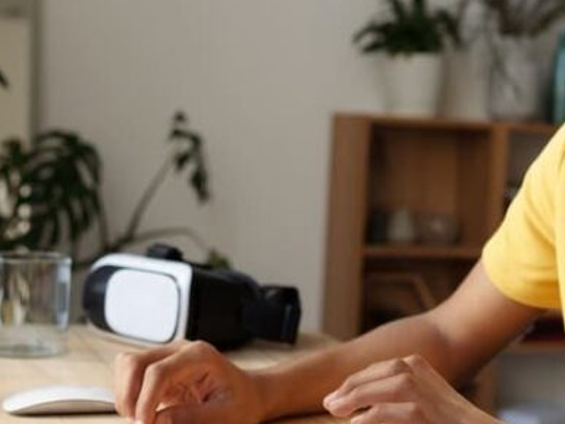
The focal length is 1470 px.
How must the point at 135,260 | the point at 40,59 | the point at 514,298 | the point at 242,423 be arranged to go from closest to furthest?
the point at 242,423, the point at 514,298, the point at 135,260, the point at 40,59

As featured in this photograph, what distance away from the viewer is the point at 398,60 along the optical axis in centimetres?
412

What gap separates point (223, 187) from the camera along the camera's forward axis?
413 centimetres

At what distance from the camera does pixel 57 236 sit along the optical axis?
371cm

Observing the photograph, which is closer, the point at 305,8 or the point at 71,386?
the point at 71,386

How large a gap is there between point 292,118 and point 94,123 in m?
0.57

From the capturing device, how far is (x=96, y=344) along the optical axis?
1994 mm

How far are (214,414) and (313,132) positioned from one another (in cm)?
286

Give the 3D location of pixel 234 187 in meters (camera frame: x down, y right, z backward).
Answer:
(-0.07, -0.13, -4.14)

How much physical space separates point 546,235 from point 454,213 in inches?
111

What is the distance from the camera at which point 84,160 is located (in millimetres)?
3786

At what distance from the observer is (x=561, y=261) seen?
151 cm

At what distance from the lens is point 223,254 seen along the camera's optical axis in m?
4.12

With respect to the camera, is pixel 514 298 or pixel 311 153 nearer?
pixel 514 298

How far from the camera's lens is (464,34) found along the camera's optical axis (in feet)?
14.2

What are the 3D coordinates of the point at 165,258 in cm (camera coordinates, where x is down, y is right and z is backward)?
(6, -15, -198)

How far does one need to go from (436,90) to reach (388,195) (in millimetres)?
370

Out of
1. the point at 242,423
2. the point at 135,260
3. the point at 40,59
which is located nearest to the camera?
the point at 242,423

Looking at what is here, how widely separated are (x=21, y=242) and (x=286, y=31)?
39.8 inches

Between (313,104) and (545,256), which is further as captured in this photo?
(313,104)

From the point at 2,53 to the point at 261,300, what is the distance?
2034 millimetres

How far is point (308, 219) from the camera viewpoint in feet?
13.8

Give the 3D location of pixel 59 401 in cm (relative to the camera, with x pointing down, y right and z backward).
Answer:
(18, -21, -145)
